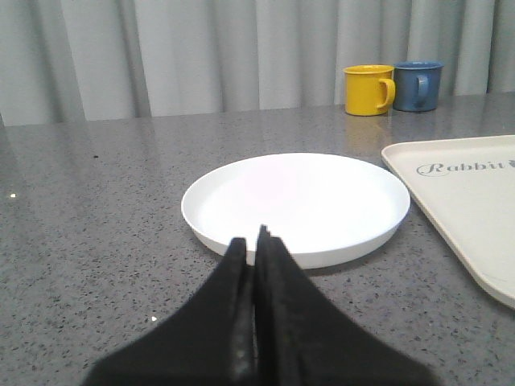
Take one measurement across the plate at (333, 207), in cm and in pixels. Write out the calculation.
Real size ≈ 17.0 cm
Opposite edges: (182, 210), (406, 210)
Size in pixels = 406 − 182 = 224 px
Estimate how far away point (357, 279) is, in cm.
24.9
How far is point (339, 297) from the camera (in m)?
0.23
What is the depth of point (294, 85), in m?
0.69
